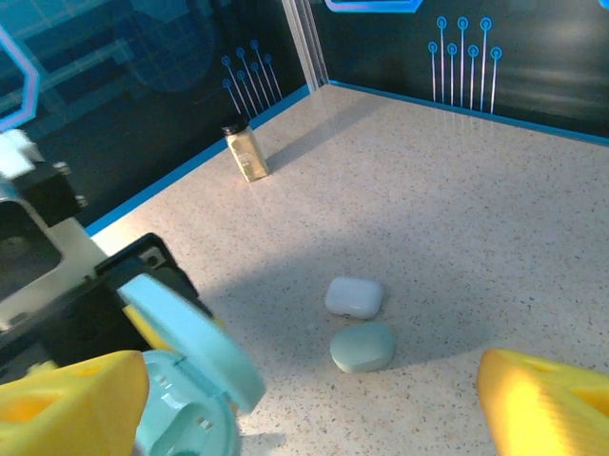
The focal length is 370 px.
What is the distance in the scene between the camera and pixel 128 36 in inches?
25.02

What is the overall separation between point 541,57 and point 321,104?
405 millimetres

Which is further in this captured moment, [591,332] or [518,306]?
[518,306]

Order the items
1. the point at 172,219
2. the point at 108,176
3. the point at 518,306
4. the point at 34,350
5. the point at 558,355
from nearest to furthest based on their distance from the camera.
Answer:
the point at 34,350
the point at 558,355
the point at 518,306
the point at 172,219
the point at 108,176

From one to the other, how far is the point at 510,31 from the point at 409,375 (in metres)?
0.478

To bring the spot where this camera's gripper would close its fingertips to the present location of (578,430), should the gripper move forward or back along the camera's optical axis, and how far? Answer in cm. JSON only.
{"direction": "back", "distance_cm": 3.3}

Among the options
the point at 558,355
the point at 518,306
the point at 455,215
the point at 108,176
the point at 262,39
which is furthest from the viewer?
the point at 262,39

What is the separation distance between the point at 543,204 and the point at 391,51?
16.34 inches

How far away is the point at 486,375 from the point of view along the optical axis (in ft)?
0.293

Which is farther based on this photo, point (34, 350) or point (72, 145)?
point (72, 145)

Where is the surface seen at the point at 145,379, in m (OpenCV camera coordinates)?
(-0.041, 0.038, 0.094)

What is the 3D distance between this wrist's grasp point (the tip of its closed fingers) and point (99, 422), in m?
0.047

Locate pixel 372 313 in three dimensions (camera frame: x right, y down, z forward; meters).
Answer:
(0.068, 0.083, 0.380)

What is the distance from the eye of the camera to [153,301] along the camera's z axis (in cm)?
10.9

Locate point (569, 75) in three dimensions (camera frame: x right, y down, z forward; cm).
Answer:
(34.7, -20.6, 48.4)

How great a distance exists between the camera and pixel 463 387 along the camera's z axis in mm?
316

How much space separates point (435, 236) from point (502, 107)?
0.290 meters

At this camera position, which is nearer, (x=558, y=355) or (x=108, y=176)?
(x=558, y=355)

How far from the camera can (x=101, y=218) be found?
0.729m

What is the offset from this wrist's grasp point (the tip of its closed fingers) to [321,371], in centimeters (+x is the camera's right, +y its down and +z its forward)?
(1.4, 10.3, 27.1)

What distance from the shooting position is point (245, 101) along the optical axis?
0.819 meters

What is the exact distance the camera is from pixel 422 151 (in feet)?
1.856

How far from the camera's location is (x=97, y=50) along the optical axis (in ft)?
2.028

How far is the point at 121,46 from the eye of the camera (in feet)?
2.083

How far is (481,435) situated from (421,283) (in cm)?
15.4

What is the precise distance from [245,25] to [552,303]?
2.373 ft

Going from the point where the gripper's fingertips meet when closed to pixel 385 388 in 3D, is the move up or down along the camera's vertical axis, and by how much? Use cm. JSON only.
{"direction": "down", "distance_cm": 10.7}
